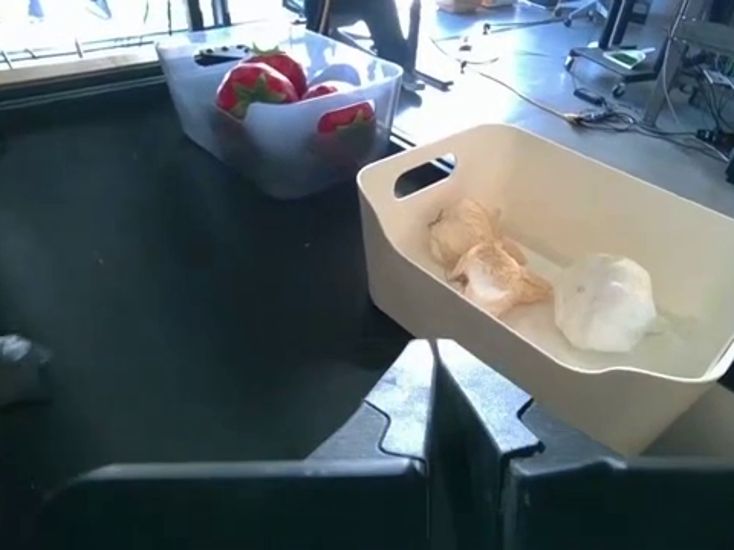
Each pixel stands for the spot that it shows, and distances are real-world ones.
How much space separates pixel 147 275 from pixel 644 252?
30.7 cm

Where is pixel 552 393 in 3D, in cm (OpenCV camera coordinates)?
(8.1, 5.2, 21.2)

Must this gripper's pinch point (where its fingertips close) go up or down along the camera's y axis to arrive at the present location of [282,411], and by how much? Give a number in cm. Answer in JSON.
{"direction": "down", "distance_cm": 5.0}

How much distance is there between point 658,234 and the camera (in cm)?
27.3

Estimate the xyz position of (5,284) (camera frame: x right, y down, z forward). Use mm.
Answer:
(-221, 6, 313)

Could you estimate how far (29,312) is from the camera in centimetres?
29.5

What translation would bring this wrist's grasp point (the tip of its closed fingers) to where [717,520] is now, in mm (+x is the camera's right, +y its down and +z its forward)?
(9, -1, -75)

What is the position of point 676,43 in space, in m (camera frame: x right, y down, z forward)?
(1.699, -1.272, 2.600)

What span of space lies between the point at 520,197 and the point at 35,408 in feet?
1.00

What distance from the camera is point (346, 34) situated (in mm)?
3227

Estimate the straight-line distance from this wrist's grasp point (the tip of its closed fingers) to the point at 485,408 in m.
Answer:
0.04

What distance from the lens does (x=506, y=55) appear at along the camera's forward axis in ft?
11.71

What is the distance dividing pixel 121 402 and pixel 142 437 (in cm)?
2.5

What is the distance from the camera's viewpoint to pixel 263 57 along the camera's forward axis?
46.8 cm

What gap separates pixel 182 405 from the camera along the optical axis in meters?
0.25

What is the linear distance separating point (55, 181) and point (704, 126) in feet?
10.50

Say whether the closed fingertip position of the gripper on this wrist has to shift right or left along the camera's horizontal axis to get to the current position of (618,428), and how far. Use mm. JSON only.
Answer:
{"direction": "right", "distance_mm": 87}

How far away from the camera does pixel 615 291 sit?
0.26 m

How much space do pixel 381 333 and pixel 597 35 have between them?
4602 mm

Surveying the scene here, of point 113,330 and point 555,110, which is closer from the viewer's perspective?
point 113,330

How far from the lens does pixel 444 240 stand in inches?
12.30

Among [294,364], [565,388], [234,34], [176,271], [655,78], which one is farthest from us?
[655,78]

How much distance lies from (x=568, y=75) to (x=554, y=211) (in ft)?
11.37

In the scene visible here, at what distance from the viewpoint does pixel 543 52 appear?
144.84 inches

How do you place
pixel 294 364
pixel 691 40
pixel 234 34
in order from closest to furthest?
pixel 294 364, pixel 234 34, pixel 691 40

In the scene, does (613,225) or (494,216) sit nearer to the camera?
(613,225)

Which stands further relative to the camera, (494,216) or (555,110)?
(555,110)
